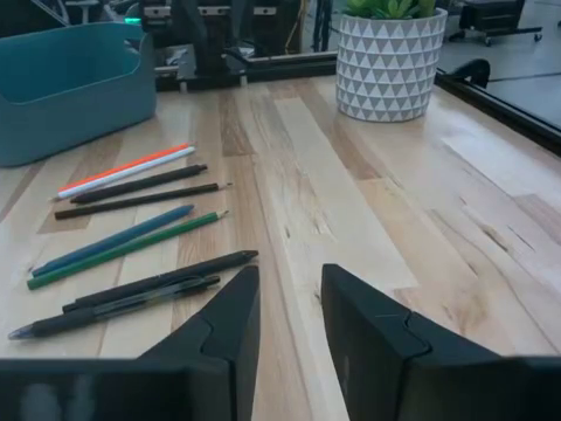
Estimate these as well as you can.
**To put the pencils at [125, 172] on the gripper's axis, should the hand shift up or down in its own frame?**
Down

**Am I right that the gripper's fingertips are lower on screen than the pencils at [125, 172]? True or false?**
True

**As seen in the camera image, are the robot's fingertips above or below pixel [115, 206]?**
Below

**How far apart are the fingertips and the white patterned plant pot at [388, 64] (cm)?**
44 cm

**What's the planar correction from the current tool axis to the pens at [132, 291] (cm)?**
10 cm to the left, then 9 cm down

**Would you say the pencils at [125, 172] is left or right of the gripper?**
Left

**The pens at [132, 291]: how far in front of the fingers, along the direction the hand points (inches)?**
5 in

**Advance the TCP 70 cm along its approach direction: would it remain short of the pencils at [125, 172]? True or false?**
False

